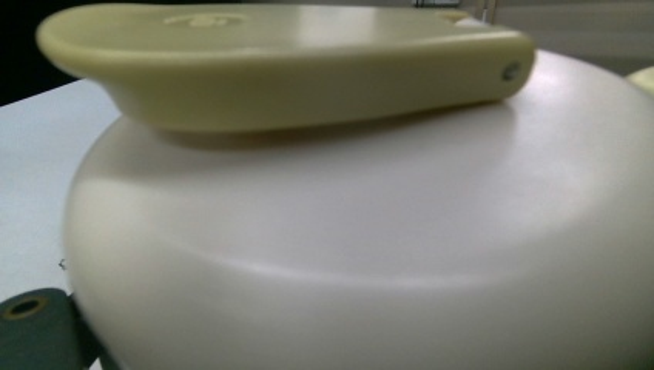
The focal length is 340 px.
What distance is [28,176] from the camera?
0.269 metres

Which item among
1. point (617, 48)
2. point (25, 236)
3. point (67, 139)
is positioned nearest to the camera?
point (25, 236)

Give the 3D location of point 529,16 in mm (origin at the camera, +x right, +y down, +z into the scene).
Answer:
(700, -581, 1146)

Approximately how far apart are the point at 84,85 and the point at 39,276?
386mm

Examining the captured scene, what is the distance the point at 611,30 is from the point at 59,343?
1.482 metres

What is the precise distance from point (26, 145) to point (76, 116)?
2.52 inches

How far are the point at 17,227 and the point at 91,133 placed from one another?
13.8cm

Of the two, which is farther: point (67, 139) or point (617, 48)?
point (617, 48)

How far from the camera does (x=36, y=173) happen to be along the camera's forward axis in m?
0.272

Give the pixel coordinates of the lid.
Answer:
[370,232]

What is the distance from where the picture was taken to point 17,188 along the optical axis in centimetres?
25.5

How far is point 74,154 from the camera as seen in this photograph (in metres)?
0.293

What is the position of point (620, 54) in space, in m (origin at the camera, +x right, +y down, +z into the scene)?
(0.958, -0.423, 1.085)

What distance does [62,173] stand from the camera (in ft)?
0.881

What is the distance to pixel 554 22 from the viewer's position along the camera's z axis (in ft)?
3.683

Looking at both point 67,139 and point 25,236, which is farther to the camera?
point 67,139

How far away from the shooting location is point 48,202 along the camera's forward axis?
23.7cm

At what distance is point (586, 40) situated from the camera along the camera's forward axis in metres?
1.108
